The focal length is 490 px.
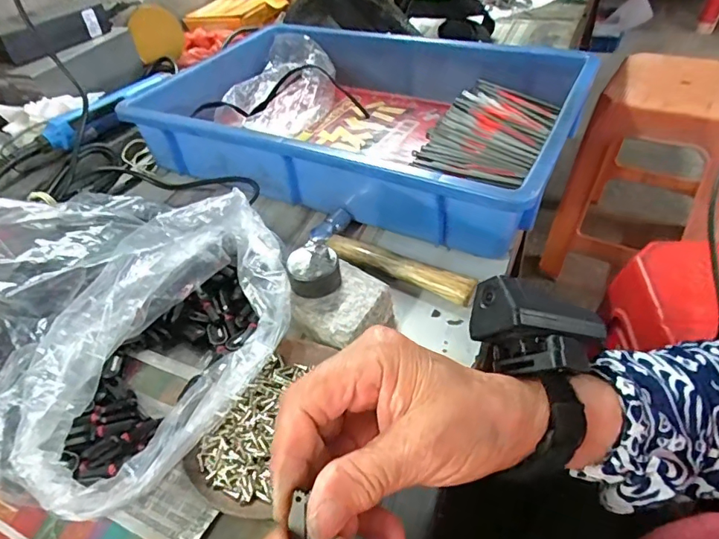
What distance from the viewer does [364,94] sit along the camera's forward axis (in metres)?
0.664

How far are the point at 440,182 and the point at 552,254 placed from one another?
1.039m

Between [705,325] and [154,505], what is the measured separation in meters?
0.538

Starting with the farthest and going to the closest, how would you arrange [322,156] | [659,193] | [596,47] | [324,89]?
[596,47] → [659,193] → [324,89] → [322,156]

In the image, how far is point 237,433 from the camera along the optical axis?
0.293 metres

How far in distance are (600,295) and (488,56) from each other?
854mm

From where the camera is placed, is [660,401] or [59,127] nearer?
[660,401]

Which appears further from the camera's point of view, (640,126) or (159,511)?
(640,126)

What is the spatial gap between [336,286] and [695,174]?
1436mm

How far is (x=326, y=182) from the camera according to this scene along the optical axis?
17.32 inches

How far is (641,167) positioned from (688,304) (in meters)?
1.053

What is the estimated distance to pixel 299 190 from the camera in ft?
1.535

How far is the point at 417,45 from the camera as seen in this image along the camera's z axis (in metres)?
0.591

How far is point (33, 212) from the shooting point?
374mm

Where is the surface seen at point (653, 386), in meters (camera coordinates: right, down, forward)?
(0.157, 0.063, 0.263)

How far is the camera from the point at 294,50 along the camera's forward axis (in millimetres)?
665

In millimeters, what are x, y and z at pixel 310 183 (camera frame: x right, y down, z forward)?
(-45, -79, 451)

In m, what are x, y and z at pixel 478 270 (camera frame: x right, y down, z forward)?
(0.102, 0.001, 0.423)

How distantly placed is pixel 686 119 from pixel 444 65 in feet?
2.080

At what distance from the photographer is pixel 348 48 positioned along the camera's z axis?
2.093 feet

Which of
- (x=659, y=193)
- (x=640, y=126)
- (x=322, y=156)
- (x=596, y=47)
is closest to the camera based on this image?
(x=322, y=156)

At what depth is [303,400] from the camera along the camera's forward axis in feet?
0.631

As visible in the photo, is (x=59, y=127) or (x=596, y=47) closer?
(x=59, y=127)
